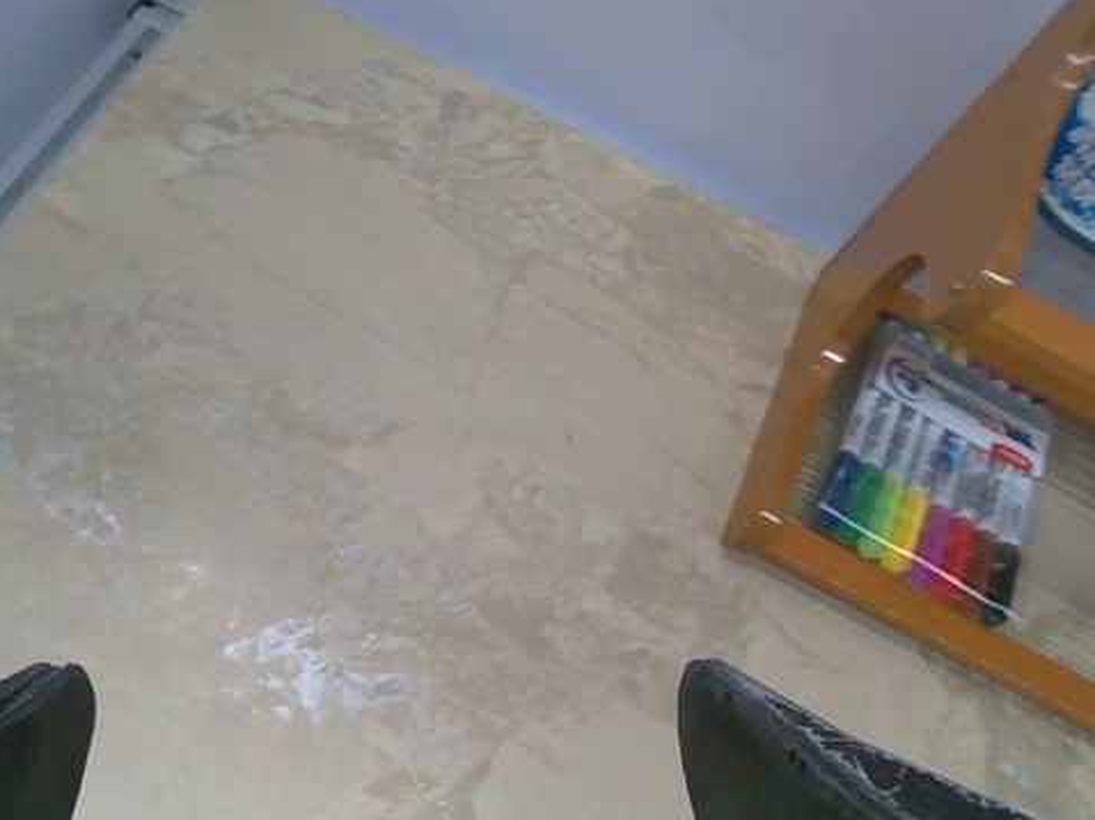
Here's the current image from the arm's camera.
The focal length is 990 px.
- Ignore everything else; how wide is the marker pack at pixel (926, 502)?
(1) 67 mm
(2) 102 mm
(3) 157 mm
- 2
